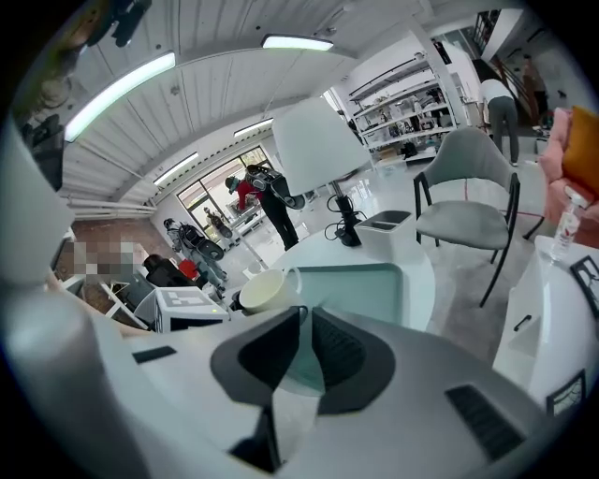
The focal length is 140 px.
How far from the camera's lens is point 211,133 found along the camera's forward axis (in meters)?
2.296

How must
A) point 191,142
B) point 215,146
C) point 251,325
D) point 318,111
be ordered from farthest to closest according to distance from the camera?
point 215,146 → point 191,142 → point 318,111 → point 251,325

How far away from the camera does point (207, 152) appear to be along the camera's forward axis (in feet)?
10.107

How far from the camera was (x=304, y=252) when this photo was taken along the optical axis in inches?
18.97

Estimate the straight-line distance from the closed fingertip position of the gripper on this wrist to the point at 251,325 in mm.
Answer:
43

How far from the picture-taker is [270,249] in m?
2.624

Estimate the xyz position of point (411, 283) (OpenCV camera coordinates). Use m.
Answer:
(0.186, 0.079, 0.202)

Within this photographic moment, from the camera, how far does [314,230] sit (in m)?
2.351

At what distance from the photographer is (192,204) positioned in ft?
12.045

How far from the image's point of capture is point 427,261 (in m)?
0.222

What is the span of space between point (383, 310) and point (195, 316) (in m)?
0.256

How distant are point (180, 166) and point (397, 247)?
386.9cm

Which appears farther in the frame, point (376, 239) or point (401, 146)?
point (401, 146)

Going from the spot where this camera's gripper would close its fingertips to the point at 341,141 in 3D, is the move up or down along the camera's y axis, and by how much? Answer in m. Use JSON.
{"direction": "up", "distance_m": 0.237}

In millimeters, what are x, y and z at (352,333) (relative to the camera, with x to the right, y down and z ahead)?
(25, 48, 61)

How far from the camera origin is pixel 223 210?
417.2 cm

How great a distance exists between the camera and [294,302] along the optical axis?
0.669 feet

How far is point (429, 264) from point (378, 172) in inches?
129.00

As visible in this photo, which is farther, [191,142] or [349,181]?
[349,181]

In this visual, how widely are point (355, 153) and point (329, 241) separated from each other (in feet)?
0.921

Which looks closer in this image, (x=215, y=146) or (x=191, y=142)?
(x=191, y=142)

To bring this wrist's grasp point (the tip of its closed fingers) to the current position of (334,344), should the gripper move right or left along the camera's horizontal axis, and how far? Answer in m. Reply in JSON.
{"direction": "right", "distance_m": 0.025}

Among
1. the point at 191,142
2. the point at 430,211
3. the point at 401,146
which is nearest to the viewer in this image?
the point at 430,211

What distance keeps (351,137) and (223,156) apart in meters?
4.956

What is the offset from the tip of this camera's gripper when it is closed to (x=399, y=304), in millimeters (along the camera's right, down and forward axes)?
(160, 53, 82)

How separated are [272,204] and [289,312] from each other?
5.559 feet

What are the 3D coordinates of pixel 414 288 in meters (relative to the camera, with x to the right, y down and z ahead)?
(0.186, 0.084, 0.194)
